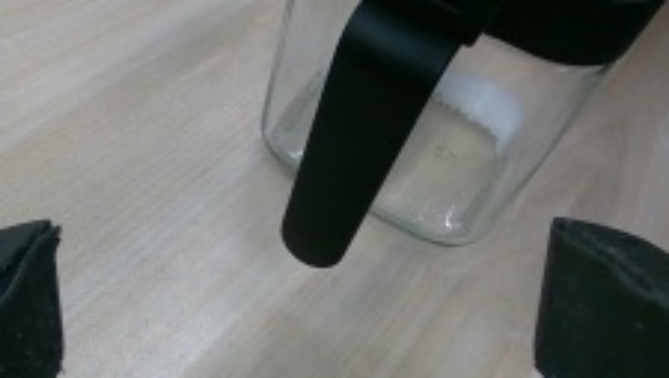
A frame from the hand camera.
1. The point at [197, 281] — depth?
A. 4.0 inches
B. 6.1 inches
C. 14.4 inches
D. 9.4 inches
B
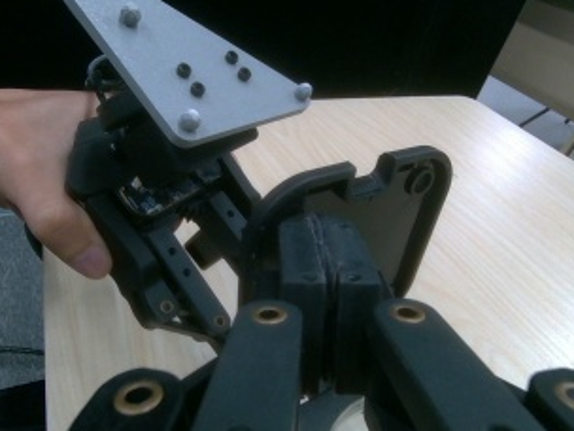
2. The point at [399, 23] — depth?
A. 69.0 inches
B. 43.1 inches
B
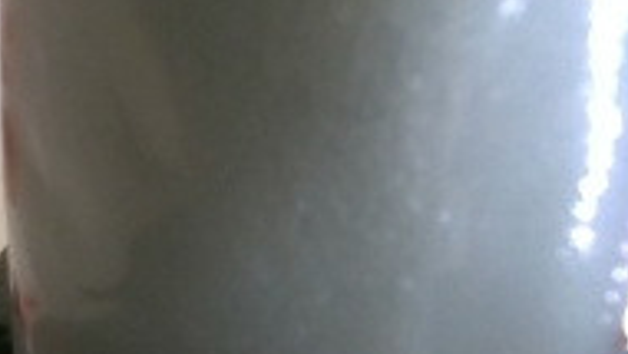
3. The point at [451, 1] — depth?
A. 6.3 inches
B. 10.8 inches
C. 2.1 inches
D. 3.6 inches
C
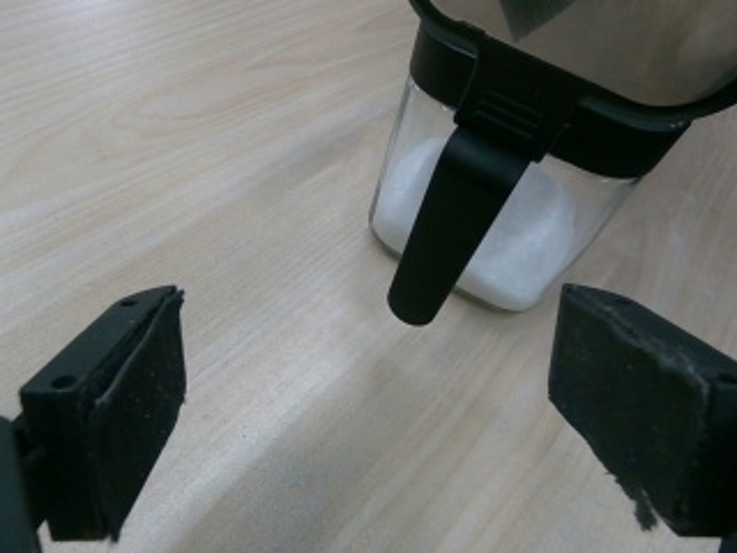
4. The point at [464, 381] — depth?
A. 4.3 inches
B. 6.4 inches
B
